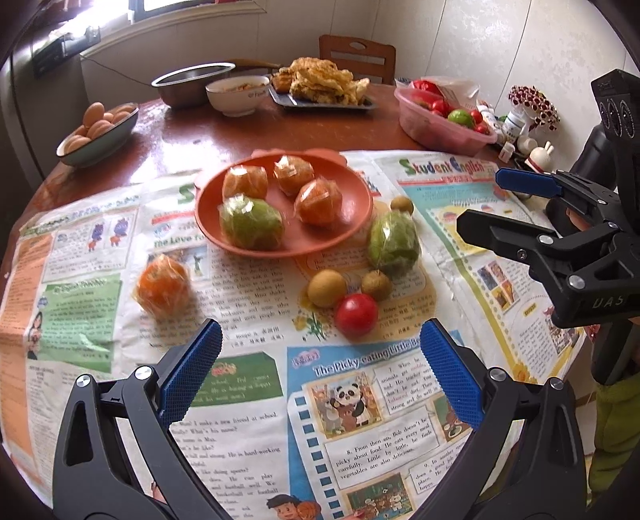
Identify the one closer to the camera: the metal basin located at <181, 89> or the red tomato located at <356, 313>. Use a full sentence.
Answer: Weighing the metal basin located at <181, 89> against the red tomato located at <356, 313> for camera distance, the nearer is the red tomato.
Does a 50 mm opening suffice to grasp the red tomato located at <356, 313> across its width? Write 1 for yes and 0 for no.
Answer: 1
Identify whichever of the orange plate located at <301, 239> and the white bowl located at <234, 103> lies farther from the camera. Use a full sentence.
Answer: Of the pair the orange plate located at <301, 239> and the white bowl located at <234, 103>, the one farther out is the white bowl.
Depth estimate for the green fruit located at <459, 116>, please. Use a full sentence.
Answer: The green fruit located at <459, 116> lies at roughly 313 mm from the camera.
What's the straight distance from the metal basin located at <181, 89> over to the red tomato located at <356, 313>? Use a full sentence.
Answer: Between the metal basin located at <181, 89> and the red tomato located at <356, 313>, the distance is 490 mm.
